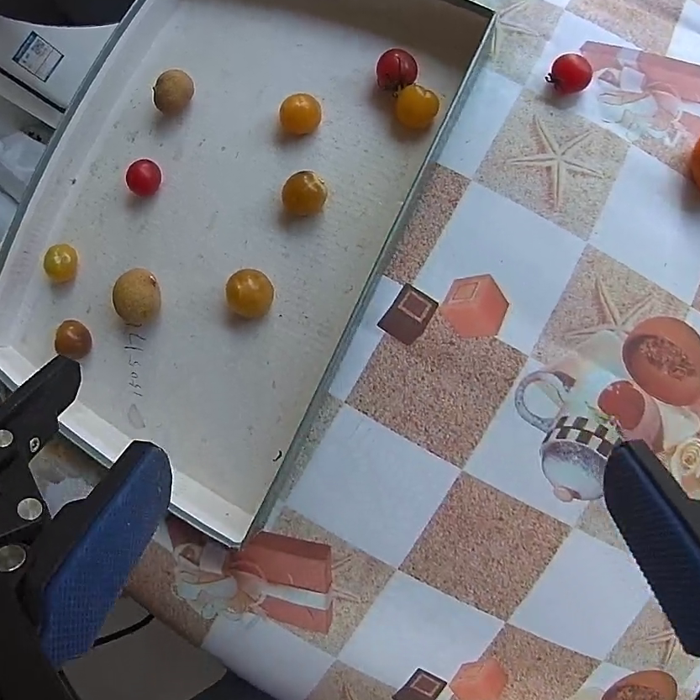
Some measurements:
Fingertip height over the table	11.9 centimeters
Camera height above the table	25.1 centimeters
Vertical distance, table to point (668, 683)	0.0 centimeters
